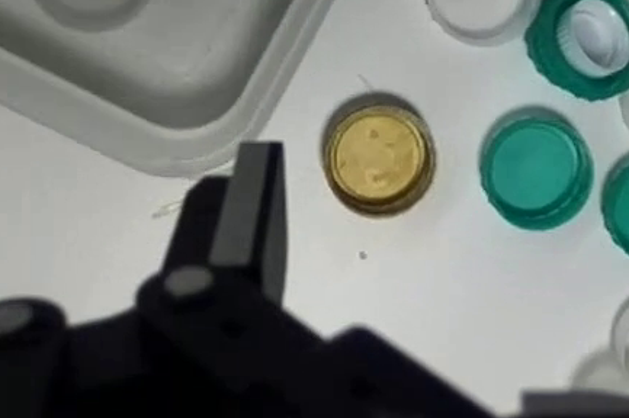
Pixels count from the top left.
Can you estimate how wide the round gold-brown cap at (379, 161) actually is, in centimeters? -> 3.9 cm
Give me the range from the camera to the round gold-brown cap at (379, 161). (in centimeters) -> 35.2 cm
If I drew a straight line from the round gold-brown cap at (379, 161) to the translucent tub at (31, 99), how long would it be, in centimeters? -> 12.1 cm
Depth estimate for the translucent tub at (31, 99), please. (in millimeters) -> 333 mm
